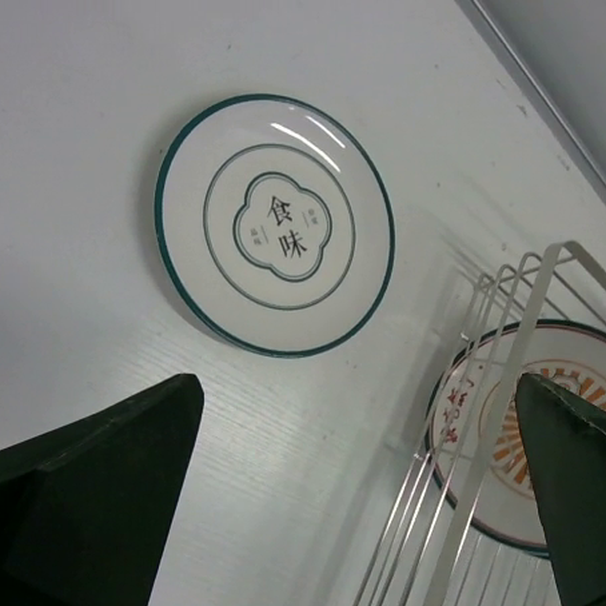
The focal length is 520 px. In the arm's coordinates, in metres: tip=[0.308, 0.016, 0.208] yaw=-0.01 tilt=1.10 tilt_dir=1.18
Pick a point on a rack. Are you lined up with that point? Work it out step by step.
Rack: pixel (489, 599)
Going straight down, the gripper lands at: (164, 379)
Error right in the image ≈ 0.291 m
Error up in the image ≈ -0.205 m
Image right, in the arm's axes = (cos(yaw), sin(yaw)) = (cos(-0.01), sin(-0.01)) = (1.000, -0.010)
Image up, in the arm's axes = (-sin(yaw), cos(yaw)) = (0.010, 1.000)
Move = error right × image right + error up × image up = 0.291 × (1.000, -0.010) + (-0.205) × (0.010, 1.000) = (0.289, -0.208) m
Target = tip + move = (0.308, 0.016) + (0.289, -0.208) = (0.597, -0.192) m
Distance to move = √(0.289² + (-0.208)²) = 0.356 m
Lined up (within 0.02 m)? 0.356 ≥ 0.02, so no
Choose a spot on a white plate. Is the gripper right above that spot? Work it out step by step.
White plate: pixel (275, 219)
Going straight down, the gripper lands at: (164, 379)
Error right in the image ≈ 0.072 m
Error up in the image ≈ 0.113 m
Image right, in the arm's axes = (cos(yaw), sin(yaw)) = (cos(-0.01), sin(-0.01)) = (1.000, -0.010)
Image up, in the arm's axes = (-sin(yaw), cos(yaw)) = (0.010, 1.000)
Move = error right × image right + error up × image up = 0.072 × (1.000, -0.010) + 0.113 × (0.010, 1.000) = (0.073, 0.112) m
Target = tip + move = (0.308, 0.016) + (0.073, 0.112) = (0.381, 0.128) m
Distance to move = √(0.073² + 0.112²) = 0.134 m
Lined up (within 0.02 m)? 0.134 ≥ 0.02, so no
